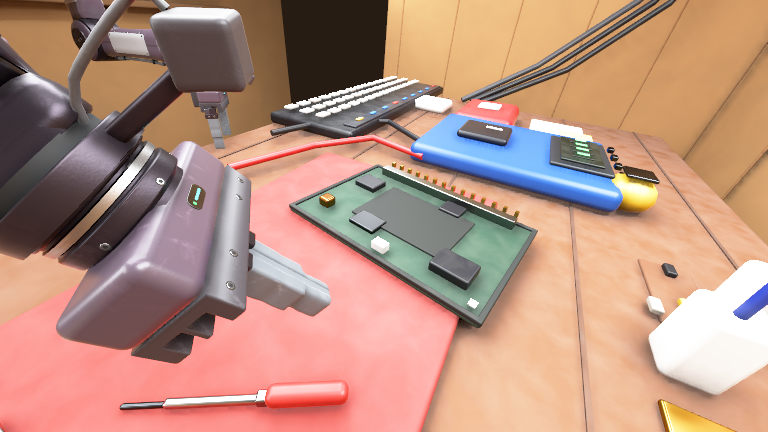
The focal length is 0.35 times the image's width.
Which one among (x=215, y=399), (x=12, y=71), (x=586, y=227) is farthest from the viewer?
(x=586, y=227)

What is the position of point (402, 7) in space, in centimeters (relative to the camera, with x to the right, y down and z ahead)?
(10.4, -117.5, 162.7)

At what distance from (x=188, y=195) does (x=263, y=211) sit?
0.367 meters

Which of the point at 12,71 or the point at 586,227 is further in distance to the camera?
the point at 586,227

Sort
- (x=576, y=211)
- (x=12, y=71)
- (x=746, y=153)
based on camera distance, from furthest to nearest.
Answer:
1. (x=746, y=153)
2. (x=576, y=211)
3. (x=12, y=71)

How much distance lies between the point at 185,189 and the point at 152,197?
2.3cm

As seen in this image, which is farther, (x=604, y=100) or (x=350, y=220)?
(x=604, y=100)

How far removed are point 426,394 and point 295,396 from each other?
11.9 centimetres

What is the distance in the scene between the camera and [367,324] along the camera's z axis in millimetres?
328

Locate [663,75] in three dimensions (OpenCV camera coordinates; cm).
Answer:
(125.2, -62.9, 129.3)

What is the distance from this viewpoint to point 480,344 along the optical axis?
1.095ft

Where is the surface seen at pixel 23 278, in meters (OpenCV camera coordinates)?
(-0.450, 0.078, 0.360)

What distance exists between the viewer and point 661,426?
10.92 inches

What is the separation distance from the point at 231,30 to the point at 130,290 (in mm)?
96

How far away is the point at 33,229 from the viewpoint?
0.325ft

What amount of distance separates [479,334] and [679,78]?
1.687 m

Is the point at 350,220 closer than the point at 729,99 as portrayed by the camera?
Yes

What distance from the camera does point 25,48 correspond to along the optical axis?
1.209 meters

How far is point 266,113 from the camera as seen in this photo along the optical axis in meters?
2.433

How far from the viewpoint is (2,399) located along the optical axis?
0.797 ft

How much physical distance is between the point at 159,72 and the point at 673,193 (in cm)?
234.5

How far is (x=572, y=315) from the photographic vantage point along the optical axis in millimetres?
378

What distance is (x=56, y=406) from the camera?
0.242 m
